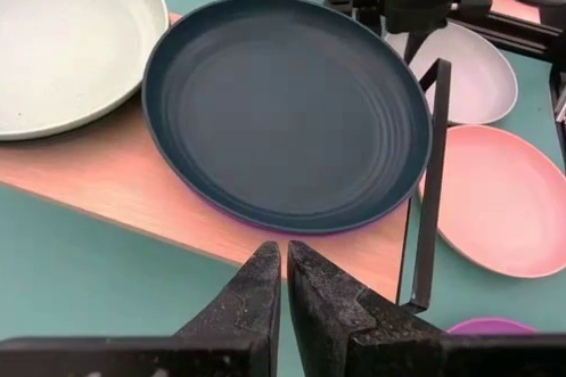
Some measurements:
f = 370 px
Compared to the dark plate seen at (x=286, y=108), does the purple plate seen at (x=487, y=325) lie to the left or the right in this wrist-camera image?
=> right
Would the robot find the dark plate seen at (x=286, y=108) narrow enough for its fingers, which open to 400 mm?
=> yes
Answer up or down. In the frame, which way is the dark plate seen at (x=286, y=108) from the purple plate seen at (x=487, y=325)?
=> up
